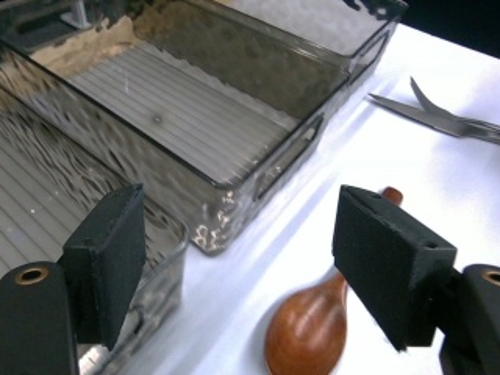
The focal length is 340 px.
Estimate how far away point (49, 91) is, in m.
0.236
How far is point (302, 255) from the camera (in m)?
0.240
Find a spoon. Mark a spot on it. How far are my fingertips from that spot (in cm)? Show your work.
Where the fingertips would meet: pixel (239, 210), depth ≈ 11.4 cm
Spoon: pixel (307, 332), depth ≈ 18.5 cm
Forward = object depth − fingertip depth = 18.5 − 11.4 = 7.1 cm
Right of the fingertips ≈ 4.3 cm
Down from the fingertips ≈ 7.1 cm
Total distance = √(forward² + right² + down²) = √(7.1² + 4.3² + 7.1²) = 10.9 cm
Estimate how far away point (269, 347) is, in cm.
18.3
